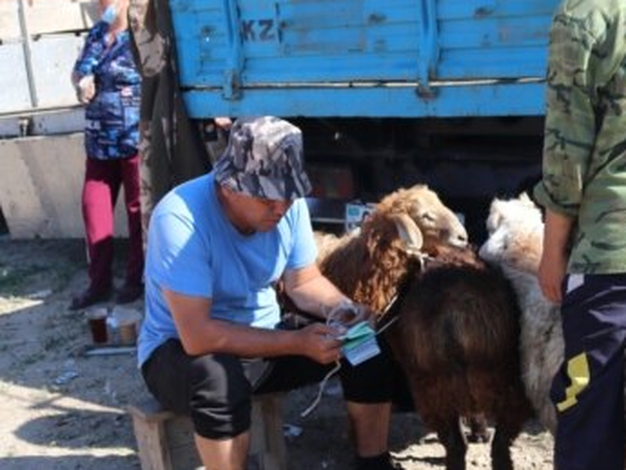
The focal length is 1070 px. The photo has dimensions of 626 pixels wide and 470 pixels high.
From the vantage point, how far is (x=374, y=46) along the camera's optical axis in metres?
4.84

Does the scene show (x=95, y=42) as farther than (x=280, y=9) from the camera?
Yes

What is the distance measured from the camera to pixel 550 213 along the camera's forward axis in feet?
9.18

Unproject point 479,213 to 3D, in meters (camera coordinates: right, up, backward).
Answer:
(0.78, 0.10, -4.98)

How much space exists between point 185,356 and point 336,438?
1.21 meters

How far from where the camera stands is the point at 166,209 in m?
3.60

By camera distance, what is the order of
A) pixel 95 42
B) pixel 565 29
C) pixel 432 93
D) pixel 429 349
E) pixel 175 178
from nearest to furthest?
1. pixel 565 29
2. pixel 429 349
3. pixel 432 93
4. pixel 175 178
5. pixel 95 42

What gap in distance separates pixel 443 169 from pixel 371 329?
5.36ft

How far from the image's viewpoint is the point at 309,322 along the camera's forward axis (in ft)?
13.1

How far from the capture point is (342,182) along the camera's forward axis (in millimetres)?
5394

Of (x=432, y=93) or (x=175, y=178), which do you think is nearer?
(x=432, y=93)

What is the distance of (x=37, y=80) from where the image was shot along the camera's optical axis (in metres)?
9.60

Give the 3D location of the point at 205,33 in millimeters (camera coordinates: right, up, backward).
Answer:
(-557, 1052, -5630)

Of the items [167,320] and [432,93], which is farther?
[432,93]

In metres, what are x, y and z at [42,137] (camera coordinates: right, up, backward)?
(-2.10, 0.77, -8.52)

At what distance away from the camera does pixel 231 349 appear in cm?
357

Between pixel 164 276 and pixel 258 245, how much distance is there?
0.39 m

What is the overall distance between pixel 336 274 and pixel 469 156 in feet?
3.68

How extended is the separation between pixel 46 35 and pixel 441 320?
8445mm

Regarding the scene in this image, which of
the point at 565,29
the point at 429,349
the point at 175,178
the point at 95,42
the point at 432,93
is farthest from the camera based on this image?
the point at 95,42

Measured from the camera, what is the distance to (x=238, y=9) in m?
5.41

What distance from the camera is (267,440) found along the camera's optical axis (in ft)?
13.7

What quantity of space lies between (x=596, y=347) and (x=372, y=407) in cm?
134
